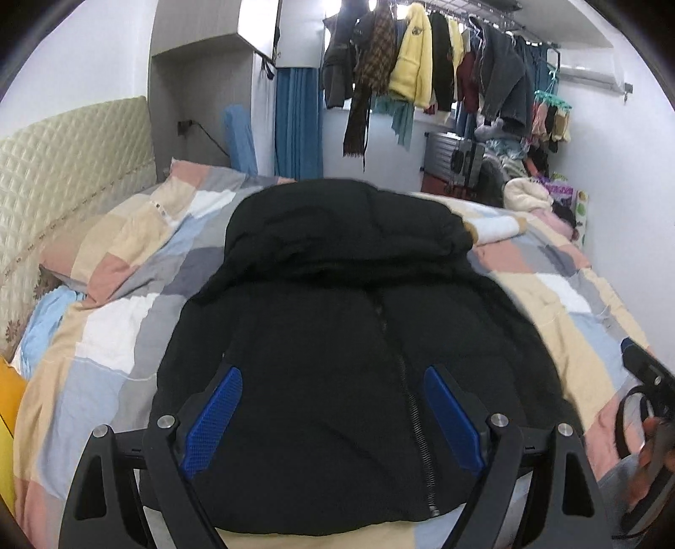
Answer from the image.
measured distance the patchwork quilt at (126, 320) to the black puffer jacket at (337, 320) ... 378 mm
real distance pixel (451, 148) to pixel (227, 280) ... 2041 mm
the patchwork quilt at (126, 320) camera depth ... 354 mm
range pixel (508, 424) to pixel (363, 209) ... 390 mm
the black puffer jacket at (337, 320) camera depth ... 351 mm
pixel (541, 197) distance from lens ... 1399 mm
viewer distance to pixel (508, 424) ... 63 mm
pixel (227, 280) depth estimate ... 404 mm
